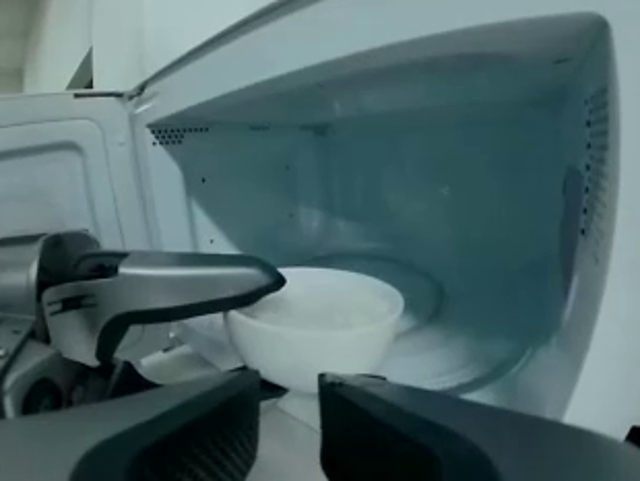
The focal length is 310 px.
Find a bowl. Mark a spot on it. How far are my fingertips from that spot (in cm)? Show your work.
Where the fingertips would meet: pixel (269, 366), depth ≈ 10.7 cm
Bowl: pixel (349, 333), depth ≈ 12.3 cm
Forward = object depth - fingertip depth = 12.3 - 10.7 = 1.6 cm
Right of the fingertips ≈ 3.2 cm
Down from the fingertips ≈ -0.6 cm
Distance = sqrt(forward^2 + right^2 + down^2) = sqrt(1.6^2 + 3.2^2 + (-0.6)^2) = 3.6 cm
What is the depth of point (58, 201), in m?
0.205
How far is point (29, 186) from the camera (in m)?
0.189
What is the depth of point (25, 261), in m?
0.105
